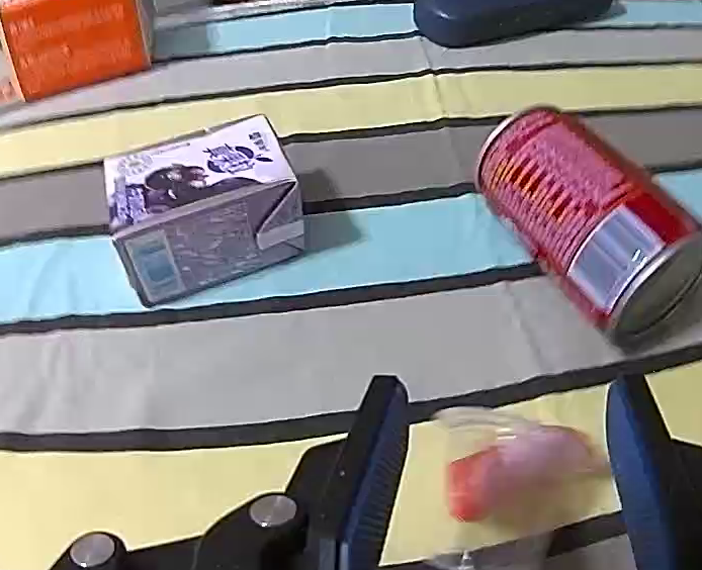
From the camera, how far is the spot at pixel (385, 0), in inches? 15.4 inches
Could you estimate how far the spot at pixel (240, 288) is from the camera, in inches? 9.1 inches
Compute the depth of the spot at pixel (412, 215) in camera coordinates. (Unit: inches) 9.9 inches
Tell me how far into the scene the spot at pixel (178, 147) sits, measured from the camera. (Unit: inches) 9.2 inches
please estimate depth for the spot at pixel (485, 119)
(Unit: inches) 11.6 inches
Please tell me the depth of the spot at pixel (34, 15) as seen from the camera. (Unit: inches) 11.9 inches
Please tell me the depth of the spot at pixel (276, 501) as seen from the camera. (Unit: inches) 3.4 inches
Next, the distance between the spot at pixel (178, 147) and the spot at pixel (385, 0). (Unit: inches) 9.0 inches
